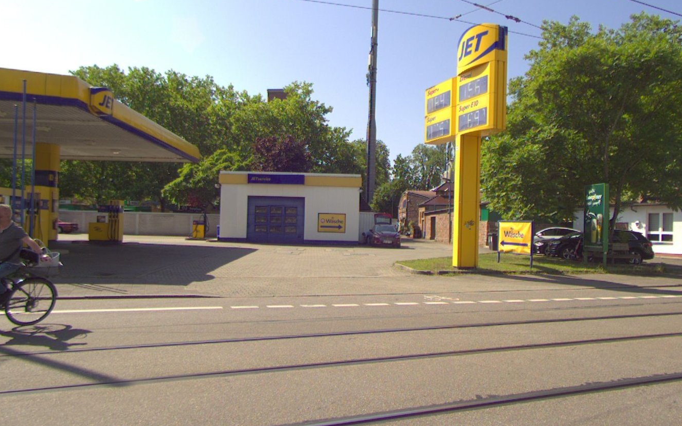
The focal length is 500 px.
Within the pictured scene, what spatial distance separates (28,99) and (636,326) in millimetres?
16622

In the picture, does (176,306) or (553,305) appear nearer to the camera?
(176,306)

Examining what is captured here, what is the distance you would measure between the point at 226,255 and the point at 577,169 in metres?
15.5

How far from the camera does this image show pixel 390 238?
31.9 meters

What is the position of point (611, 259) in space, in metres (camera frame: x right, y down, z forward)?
(11.53, 1.92, 22.16)

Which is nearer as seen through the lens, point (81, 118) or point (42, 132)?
point (81, 118)

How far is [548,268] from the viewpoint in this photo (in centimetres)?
1865

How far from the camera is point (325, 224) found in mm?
33146

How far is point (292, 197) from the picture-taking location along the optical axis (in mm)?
33335

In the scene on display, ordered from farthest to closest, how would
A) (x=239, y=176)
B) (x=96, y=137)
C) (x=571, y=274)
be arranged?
(x=239, y=176), (x=96, y=137), (x=571, y=274)

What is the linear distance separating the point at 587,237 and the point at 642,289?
25.1ft

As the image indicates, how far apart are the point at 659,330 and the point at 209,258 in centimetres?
1414

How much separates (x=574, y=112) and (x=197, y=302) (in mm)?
22576

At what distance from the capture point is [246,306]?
8.91 metres

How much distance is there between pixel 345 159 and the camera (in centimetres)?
5676

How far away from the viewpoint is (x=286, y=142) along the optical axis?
153 feet

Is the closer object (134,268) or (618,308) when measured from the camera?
(618,308)

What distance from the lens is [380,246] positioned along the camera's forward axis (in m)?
28.7

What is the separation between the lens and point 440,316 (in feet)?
28.2

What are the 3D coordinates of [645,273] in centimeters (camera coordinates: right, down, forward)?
(1087, 210, 1857)

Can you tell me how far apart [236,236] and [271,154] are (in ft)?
49.7

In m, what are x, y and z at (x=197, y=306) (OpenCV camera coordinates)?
(-2.55, 1.59, 8.77)

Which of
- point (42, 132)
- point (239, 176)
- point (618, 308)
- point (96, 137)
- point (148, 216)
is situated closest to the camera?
point (618, 308)
